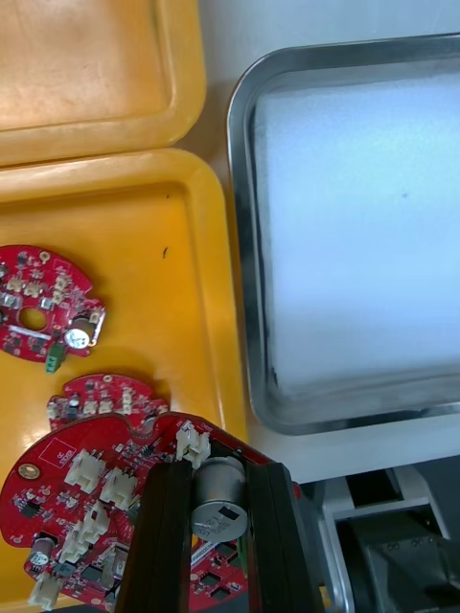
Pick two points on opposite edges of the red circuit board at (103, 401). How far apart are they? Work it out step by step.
True size ~ 8.5 cm
Opposite edges: (49, 401), (165, 401)
Size in pixels = 165 - 49 = 116 px
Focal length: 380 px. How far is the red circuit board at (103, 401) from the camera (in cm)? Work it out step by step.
Distance from the camera = focal length * true size / size in pixels = 380 * 8.5 / 116 = 27.8 cm
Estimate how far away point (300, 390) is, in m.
0.306
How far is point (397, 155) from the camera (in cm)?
25.1
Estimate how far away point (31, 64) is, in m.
0.216
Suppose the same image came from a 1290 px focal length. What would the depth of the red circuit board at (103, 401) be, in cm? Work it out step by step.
Distance from the camera = focal length * true size / size in pixels = 1290 * 8.5 / 116 = 94.5 cm
